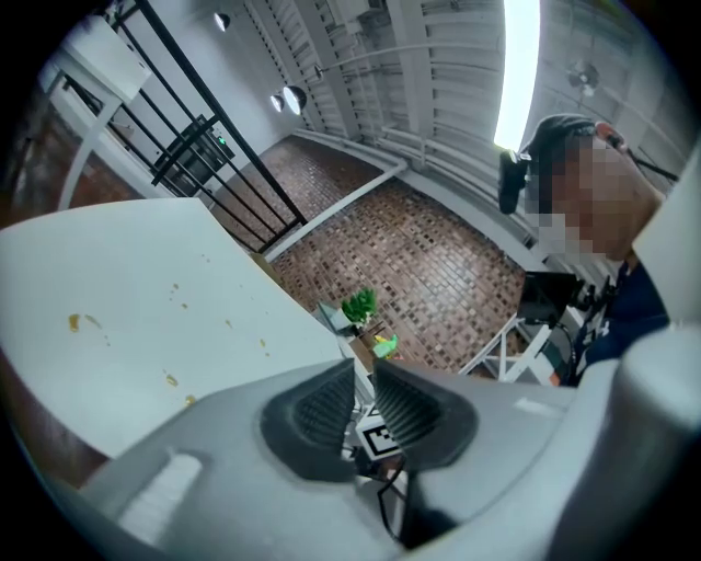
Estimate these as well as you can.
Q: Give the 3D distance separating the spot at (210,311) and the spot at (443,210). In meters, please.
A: 2.03
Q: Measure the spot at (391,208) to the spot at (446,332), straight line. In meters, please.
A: 1.44
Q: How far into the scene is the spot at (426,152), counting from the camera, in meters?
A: 1.58
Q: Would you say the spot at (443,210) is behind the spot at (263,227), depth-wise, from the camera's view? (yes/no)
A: No.
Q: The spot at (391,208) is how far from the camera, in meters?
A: 1.85
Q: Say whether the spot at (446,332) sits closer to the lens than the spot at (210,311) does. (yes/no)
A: No.
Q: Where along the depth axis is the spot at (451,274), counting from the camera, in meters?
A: 1.38
